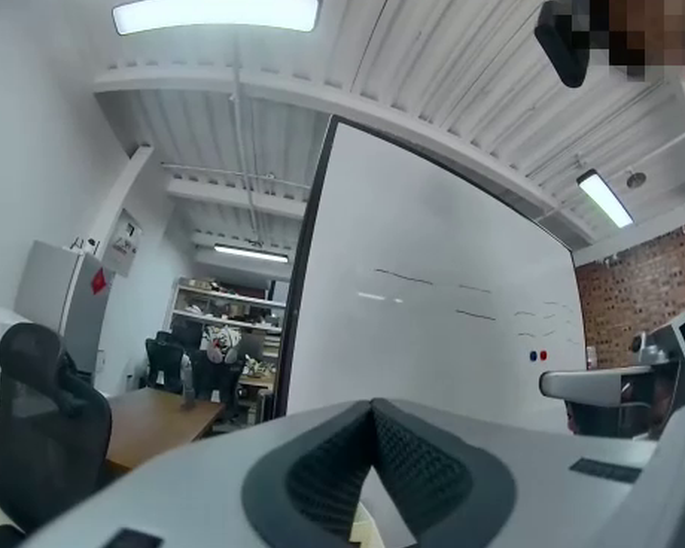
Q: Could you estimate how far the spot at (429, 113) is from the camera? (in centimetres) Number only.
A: 162.6
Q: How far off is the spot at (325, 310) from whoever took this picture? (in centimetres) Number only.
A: 35.8
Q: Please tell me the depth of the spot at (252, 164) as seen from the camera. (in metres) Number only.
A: 2.438
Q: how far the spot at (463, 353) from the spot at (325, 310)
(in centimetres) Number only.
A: 30.9
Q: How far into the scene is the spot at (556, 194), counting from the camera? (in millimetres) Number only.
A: 2002
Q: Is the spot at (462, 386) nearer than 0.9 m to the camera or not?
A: Yes.
